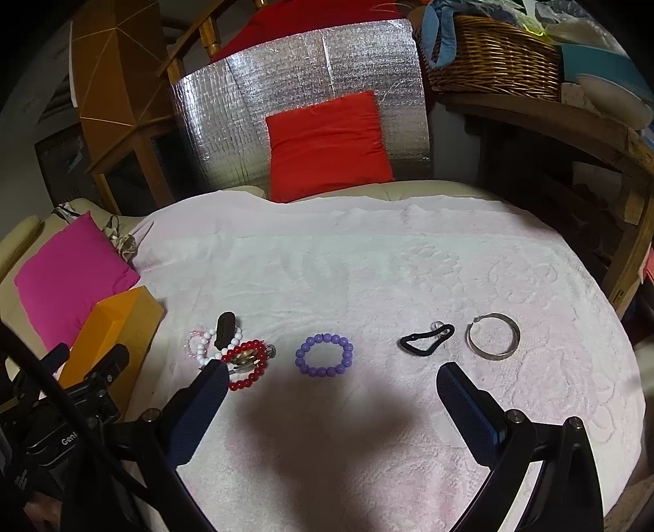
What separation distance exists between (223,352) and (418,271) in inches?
10.63

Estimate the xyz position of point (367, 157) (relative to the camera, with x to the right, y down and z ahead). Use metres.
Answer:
(0.114, -0.411, 0.708)

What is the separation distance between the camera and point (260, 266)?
0.42 m

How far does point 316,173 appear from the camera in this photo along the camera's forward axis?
727 mm

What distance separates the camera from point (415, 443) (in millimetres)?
173

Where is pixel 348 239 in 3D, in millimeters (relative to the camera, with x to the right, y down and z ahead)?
(28, -83, 416)

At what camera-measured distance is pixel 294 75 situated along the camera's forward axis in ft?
2.20

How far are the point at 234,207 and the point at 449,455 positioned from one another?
666 millimetres

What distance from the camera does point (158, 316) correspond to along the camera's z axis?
36.0 cm

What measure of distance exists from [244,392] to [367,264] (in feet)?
0.77

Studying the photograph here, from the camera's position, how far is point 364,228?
1.421 ft

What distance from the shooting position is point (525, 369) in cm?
19.0

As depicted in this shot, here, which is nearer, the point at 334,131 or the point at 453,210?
the point at 453,210

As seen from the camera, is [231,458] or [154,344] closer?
[231,458]

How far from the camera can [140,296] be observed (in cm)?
32.2

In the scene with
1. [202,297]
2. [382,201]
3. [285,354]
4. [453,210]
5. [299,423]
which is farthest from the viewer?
[382,201]

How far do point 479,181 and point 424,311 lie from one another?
0.94 m

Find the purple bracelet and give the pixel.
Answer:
(325,355)
